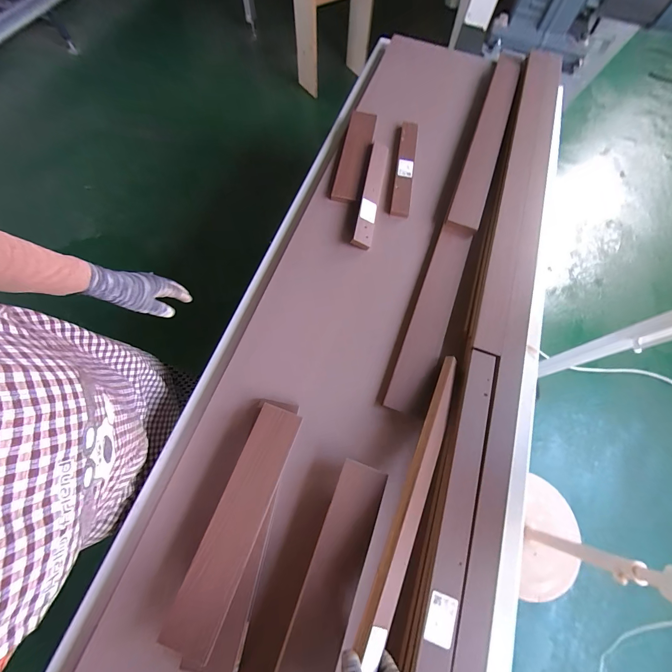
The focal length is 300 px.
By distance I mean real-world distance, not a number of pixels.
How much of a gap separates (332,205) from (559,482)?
143.1 centimetres

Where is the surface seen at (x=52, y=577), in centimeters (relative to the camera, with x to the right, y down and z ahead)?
(-22.7, 19.3, 24.2)

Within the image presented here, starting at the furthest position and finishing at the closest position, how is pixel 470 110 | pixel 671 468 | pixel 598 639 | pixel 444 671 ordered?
pixel 671 468, pixel 598 639, pixel 470 110, pixel 444 671

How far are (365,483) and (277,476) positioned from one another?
15.4cm

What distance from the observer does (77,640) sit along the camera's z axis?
1.541 ft

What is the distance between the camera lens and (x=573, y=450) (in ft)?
4.428

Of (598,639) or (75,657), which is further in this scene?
(598,639)

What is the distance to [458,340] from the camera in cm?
65.7

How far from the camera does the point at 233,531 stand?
0.484m

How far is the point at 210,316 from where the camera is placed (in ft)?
3.810

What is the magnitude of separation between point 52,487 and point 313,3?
2414 mm

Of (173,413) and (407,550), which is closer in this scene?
(407,550)

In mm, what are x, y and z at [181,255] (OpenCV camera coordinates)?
(-960, -501, 1876)

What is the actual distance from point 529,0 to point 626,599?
2.374 metres

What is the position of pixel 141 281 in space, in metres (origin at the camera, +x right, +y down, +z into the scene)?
(-0.340, -0.096, 0.529)

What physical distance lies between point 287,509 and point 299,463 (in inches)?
3.21

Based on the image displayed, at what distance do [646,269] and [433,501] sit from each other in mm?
2115

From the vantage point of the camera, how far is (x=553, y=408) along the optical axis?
1.404 m

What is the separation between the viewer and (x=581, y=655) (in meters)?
1.102

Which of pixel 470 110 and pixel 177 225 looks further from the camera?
pixel 177 225

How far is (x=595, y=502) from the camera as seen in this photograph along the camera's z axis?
1260mm

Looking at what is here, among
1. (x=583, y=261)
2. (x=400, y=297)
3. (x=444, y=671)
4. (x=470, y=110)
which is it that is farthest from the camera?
(x=583, y=261)

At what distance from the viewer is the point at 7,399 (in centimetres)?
21.4
